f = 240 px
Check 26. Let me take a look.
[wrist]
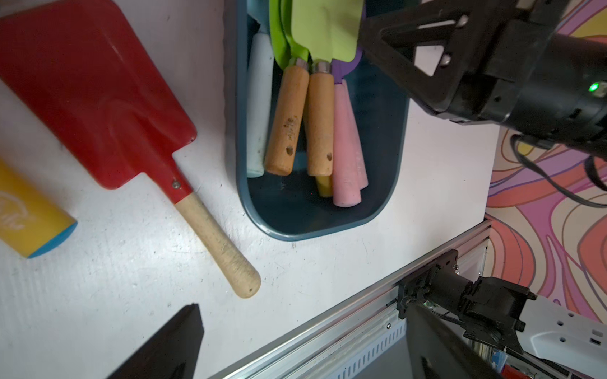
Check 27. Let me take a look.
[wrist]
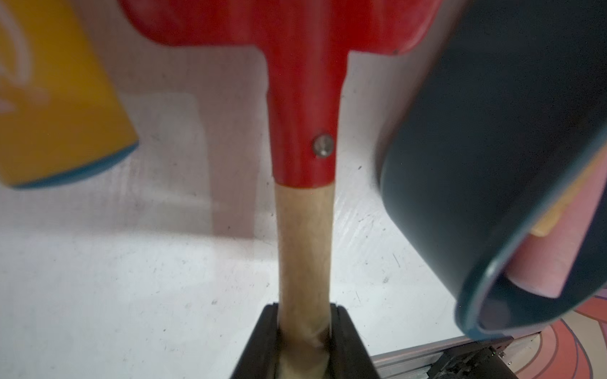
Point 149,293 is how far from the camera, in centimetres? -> 11.0
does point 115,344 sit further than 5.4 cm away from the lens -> Yes
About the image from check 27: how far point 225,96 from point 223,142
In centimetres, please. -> 1.6
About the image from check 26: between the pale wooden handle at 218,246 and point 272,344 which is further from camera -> point 272,344
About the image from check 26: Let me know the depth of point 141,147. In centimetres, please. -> 16.1
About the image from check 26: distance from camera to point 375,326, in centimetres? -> 38.7
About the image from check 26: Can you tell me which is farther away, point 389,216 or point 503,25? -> point 389,216
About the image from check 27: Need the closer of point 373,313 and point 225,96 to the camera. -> point 225,96
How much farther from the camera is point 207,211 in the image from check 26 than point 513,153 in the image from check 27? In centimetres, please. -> 11.4
